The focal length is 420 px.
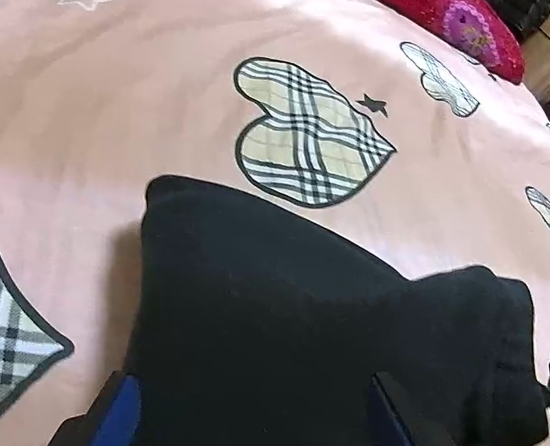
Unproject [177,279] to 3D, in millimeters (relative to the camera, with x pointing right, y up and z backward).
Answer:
(-39, -22, -163)

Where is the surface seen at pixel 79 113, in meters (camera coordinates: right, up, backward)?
(-0.137, 0.082, -0.267)

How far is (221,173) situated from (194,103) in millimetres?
75

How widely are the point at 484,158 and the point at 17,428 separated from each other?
612mm

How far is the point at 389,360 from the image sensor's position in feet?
0.562

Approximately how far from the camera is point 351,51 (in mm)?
533

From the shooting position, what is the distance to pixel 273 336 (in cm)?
15.9

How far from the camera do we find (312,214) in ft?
1.018

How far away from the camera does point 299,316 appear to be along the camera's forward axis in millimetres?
167

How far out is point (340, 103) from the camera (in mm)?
432

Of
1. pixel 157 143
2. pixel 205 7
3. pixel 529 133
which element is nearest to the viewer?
pixel 157 143

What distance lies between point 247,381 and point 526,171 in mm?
673

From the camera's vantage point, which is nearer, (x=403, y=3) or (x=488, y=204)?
(x=488, y=204)

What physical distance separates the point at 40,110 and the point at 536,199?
2.209ft

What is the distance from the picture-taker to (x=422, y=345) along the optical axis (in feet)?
0.592

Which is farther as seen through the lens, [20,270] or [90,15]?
[90,15]

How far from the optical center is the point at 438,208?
0.400 metres

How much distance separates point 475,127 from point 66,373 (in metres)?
0.653

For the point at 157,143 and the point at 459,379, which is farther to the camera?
the point at 157,143

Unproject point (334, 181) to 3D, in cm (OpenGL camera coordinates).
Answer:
(5.0, 3.5, -34.6)

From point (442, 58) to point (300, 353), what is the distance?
2.567 ft

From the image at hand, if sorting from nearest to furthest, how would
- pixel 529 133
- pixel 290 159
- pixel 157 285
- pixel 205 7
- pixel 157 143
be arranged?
pixel 157 285 < pixel 157 143 < pixel 290 159 < pixel 205 7 < pixel 529 133

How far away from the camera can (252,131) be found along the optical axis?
1.100ft
